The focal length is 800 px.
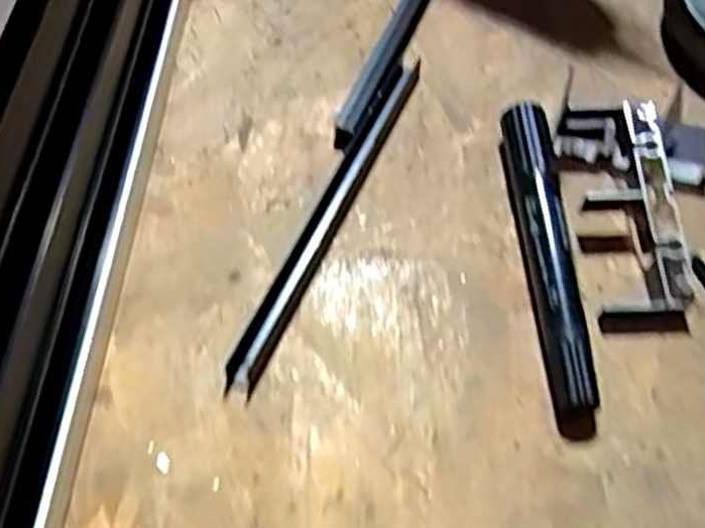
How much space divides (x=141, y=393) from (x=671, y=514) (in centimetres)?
18.6

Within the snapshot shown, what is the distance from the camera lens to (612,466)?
0.27 m

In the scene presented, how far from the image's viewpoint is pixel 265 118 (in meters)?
0.37

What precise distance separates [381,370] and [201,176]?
0.395 feet

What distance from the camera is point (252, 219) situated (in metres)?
0.33

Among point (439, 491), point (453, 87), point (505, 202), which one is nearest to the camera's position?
point (439, 491)

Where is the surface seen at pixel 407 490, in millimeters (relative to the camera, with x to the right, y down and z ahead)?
(18, 75, 266)

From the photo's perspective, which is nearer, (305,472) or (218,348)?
(305,472)

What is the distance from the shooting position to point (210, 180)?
0.35 meters

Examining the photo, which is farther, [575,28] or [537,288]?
[575,28]

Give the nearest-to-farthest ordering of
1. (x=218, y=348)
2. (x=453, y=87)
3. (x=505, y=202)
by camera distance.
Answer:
(x=218, y=348) → (x=505, y=202) → (x=453, y=87)

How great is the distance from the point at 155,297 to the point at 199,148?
7.9 centimetres

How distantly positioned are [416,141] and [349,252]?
0.07m

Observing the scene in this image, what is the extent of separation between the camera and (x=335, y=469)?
270mm

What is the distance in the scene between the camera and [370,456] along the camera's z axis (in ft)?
0.89

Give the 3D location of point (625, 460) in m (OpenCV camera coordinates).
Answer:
(0.095, 0.068, 0.273)

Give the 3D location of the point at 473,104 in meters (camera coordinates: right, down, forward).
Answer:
(0.057, -0.075, 0.375)

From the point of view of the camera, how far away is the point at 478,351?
0.30 m

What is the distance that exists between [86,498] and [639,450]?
0.613ft

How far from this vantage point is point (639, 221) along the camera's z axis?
319 millimetres

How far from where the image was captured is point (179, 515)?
26.2 centimetres

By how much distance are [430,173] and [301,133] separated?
0.200ft

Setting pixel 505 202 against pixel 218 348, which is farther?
pixel 505 202
